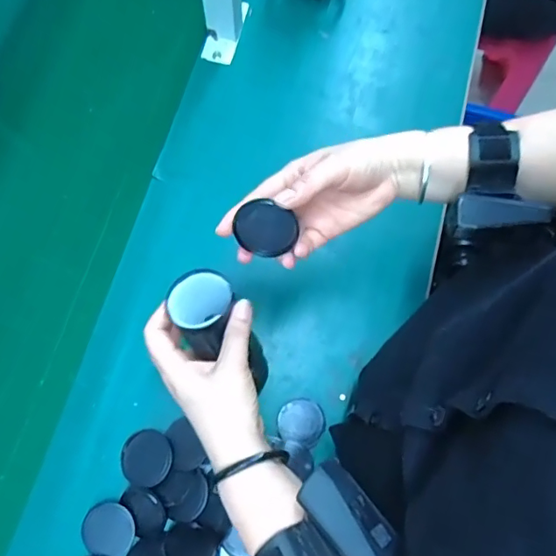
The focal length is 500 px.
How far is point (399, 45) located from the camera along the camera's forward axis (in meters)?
0.665

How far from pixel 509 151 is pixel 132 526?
1.574ft

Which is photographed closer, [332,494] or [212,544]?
[332,494]

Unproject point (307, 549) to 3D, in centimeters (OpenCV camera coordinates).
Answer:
(1.8, 16.6, 31.0)

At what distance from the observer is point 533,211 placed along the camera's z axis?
14.66 inches

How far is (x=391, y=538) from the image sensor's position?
297 millimetres

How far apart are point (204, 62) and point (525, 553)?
62.8 cm

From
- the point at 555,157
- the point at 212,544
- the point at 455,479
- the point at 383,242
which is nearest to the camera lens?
the point at 455,479

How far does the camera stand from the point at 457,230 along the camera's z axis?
1.213ft

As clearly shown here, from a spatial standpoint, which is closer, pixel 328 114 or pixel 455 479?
pixel 455 479

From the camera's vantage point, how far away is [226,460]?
0.354 m

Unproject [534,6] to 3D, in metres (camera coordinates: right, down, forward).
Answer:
(0.493, -0.522, 0.951)

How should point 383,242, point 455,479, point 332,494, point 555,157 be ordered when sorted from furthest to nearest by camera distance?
point 383,242 > point 555,157 > point 332,494 > point 455,479

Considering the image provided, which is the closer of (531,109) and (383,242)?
(383,242)

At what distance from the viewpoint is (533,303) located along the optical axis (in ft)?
0.723

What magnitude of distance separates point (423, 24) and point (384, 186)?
412mm

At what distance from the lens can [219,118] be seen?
0.626 m

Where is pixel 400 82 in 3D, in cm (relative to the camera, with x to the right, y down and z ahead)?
(15.9, -25.4, 64.5)

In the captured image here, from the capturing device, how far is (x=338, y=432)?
1.545 feet

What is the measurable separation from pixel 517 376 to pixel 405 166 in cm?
22.6

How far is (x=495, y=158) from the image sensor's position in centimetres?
37.2

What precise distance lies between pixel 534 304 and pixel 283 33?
1.861 ft

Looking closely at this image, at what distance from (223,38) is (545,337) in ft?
1.881
